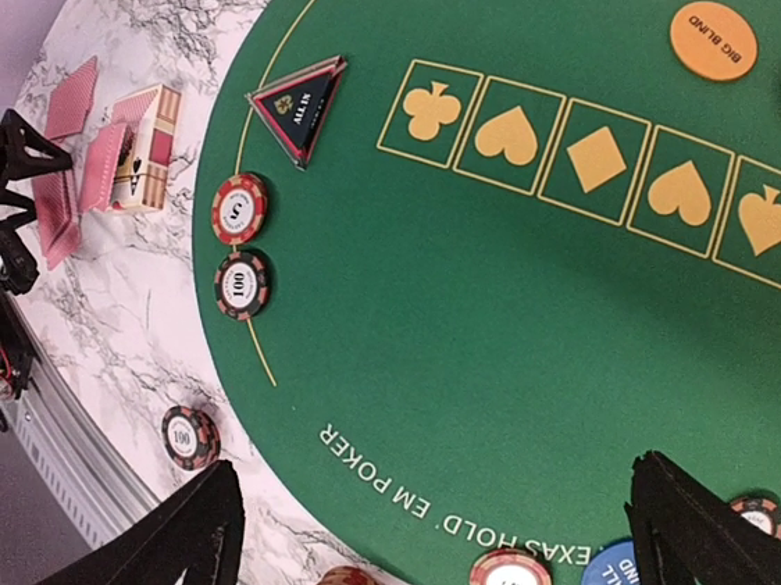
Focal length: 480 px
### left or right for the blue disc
right

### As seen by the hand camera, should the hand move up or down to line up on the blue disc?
down

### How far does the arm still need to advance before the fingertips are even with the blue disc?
3.9 cm

